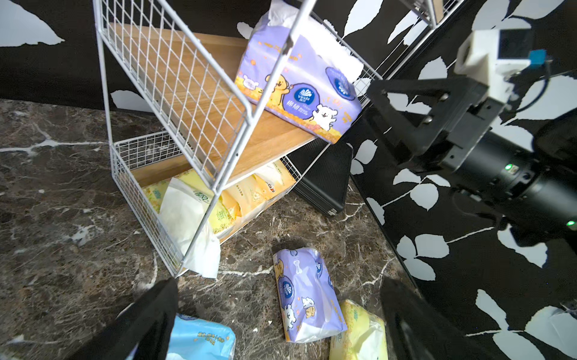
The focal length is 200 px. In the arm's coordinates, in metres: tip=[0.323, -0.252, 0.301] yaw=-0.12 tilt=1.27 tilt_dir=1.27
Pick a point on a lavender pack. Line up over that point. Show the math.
Lavender pack: at (313, 99)
Going straight down, the gripper lands at: (186, 342)
Offset right in the picture ~ 0.032 m
Offset up in the picture ~ 0.182 m
Picture right, in the arm's axes = (cos(yaw), sin(yaw)) = (cos(-0.12), sin(-0.12)) = (0.993, -0.120)
Picture up, in the arm's axes = (-sin(yaw), cos(yaw)) = (0.120, 0.993)
Move = offset right * picture right + offset up * picture up = 0.032 * (0.993, -0.120) + 0.182 * (0.120, 0.993) = (0.054, 0.177) m
Target = tip + move = (0.323, -0.252) + (0.054, 0.177) = (0.377, -0.075) m
Length of the move = sqrt(0.054**2 + 0.177**2) = 0.185 m
Lined up already (within 0.02 m)? 0.185 >= 0.02, so no
